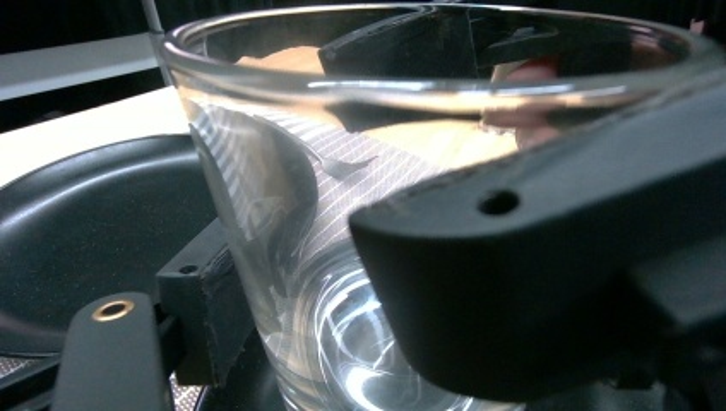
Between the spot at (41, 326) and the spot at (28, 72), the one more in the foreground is the spot at (41, 326).
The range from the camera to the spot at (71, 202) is 0.27 metres.
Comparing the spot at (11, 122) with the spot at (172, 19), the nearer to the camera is the spot at (11, 122).
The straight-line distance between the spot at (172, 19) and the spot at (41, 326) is 2.14 metres.
